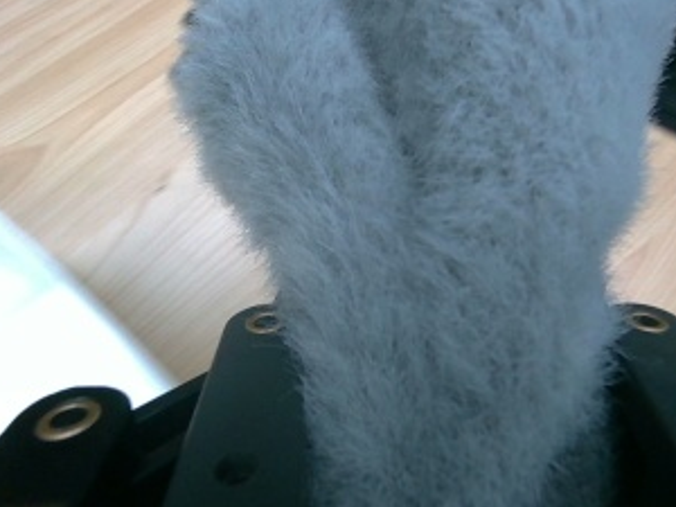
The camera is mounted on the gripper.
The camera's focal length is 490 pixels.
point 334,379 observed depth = 2.5 inches.
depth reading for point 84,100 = 11.9 inches.
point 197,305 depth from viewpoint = 10.6 inches.
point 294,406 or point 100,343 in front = Point 294,406.
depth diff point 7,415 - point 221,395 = 7.1 inches.
